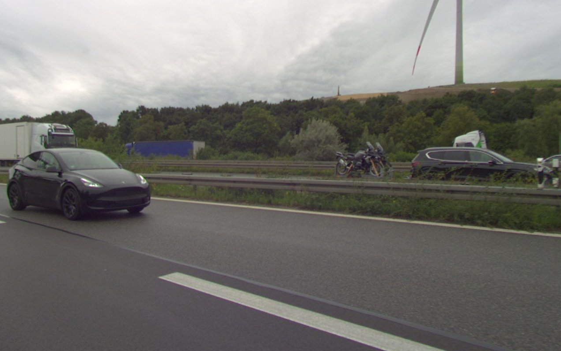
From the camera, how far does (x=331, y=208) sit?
11382 millimetres

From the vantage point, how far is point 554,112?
76329mm

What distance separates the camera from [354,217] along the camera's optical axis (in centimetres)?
1034

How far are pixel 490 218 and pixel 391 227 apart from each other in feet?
6.29

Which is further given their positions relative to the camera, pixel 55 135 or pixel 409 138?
pixel 409 138

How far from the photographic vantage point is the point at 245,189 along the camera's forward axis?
13.5 m

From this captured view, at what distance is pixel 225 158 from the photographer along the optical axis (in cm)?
3877

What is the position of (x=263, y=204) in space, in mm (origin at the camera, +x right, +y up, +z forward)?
(-492, -768, 12445)

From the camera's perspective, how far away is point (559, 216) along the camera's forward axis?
883 centimetres

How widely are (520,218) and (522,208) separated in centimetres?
40

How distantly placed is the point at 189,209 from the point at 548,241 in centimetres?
783

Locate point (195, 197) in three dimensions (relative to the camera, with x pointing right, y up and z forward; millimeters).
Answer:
(-2726, -698, 14023)

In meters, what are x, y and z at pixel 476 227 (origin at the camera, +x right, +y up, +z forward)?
(3.72, -0.96, 8.97)

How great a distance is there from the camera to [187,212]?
10.8 m

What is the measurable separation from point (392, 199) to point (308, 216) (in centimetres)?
207

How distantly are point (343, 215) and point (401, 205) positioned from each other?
1.32 metres

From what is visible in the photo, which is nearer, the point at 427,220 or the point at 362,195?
the point at 427,220

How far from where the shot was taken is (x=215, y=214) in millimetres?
10706

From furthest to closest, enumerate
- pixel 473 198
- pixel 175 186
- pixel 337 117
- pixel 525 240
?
pixel 337 117 > pixel 175 186 > pixel 473 198 > pixel 525 240

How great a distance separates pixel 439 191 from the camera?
9760 mm

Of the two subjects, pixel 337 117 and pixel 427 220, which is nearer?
pixel 427 220

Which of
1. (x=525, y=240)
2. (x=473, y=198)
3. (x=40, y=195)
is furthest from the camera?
(x=40, y=195)

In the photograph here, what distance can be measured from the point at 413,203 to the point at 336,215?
170cm
